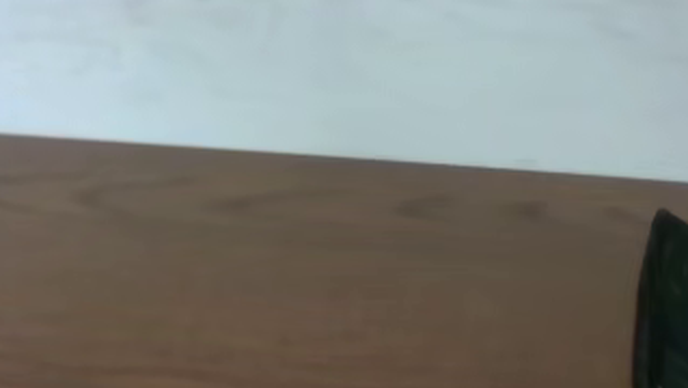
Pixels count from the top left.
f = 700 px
### Along the viewing direction, how far away is the spot at pixel [613, 48] in mm?
556

### So how far away from us is the spot at pixel [594, 212] in this picture in mm?
536

### Which would the camera see as farther away: the spot at pixel [339, 229] or the spot at pixel [589, 380]?
spot at pixel [339, 229]

